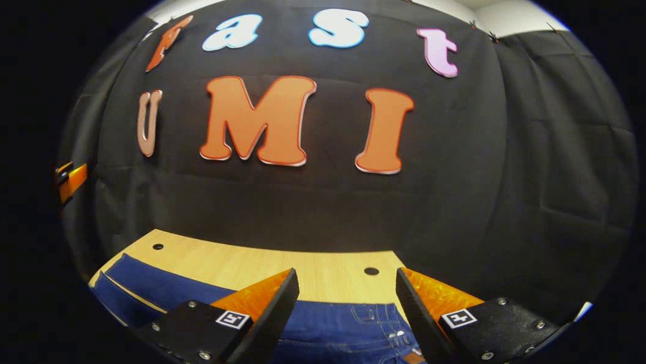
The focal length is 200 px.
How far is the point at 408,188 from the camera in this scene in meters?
0.64

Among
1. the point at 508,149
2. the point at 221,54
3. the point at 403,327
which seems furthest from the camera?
the point at 508,149

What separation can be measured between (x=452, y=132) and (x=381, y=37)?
1.576 ft

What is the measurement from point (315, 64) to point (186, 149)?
507 mm

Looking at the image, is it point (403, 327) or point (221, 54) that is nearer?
point (403, 327)

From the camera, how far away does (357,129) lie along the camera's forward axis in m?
0.56

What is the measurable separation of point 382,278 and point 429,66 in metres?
0.87

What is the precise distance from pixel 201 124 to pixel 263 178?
292 millimetres

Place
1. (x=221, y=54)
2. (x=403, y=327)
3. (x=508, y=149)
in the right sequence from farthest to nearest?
(x=508, y=149) → (x=221, y=54) → (x=403, y=327)

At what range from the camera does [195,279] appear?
436 mm

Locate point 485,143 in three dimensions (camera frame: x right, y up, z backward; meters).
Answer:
(0.652, 0.185, -0.582)

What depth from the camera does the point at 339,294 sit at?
465 mm

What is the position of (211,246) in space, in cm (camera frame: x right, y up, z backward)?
(-44.7, -28.3, -65.2)

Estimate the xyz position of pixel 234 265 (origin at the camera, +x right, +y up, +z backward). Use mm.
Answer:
(-308, -313, -563)

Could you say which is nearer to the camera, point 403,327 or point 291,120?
point 403,327

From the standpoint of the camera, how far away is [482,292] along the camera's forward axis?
1.737ft

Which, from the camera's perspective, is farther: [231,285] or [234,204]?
[234,204]

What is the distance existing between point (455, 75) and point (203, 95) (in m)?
0.93

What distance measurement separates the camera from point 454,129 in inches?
23.56

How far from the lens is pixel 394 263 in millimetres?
636

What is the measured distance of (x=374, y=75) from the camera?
1.730 feet

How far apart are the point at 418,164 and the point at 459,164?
0.20 m

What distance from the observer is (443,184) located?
648 mm
